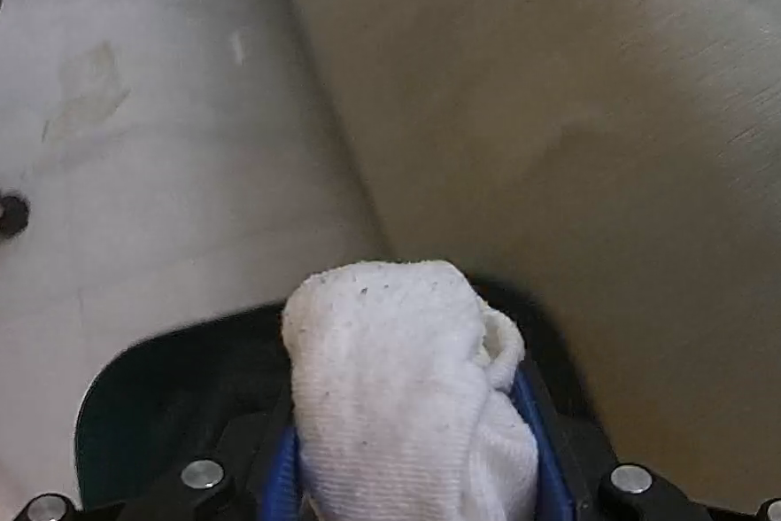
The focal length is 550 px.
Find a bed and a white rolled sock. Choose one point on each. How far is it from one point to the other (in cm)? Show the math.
Bed: at (640, 3), depth: about 15.8 cm
White rolled sock: at (414, 428), depth: about 8.5 cm
Offset across the image: about 13.2 cm
Depth offset = 15.8 - 8.5 = 7.3 cm
Distance = sqrt(offset across the image^2 + depth offset^2) = sqrt(13.2^2 + 7.3^2) = 15.1 cm
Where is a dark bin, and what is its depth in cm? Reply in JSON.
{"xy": [162, 410], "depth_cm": 23.5}
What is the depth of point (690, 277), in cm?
15.4
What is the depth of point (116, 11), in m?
0.66
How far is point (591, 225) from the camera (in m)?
0.19
